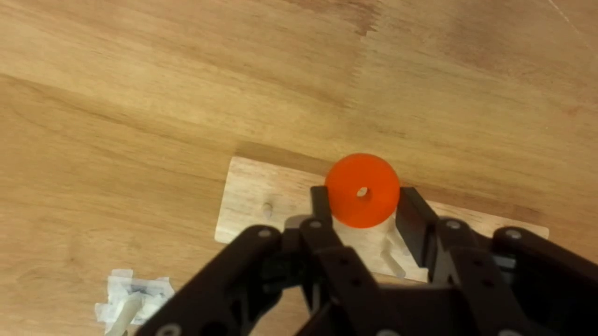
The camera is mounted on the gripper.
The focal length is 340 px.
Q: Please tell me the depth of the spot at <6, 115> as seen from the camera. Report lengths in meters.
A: 0.195 meters.
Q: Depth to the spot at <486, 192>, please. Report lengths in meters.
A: 0.233 meters.
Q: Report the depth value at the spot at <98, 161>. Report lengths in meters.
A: 0.204 meters.
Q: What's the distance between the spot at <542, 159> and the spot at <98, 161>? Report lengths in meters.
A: 0.286 meters.
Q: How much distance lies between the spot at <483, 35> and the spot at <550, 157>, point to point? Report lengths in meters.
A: 0.096 meters.
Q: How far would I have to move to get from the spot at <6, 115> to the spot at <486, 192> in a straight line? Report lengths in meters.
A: 0.299 meters.
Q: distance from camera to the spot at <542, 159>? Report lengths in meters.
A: 0.233 meters.
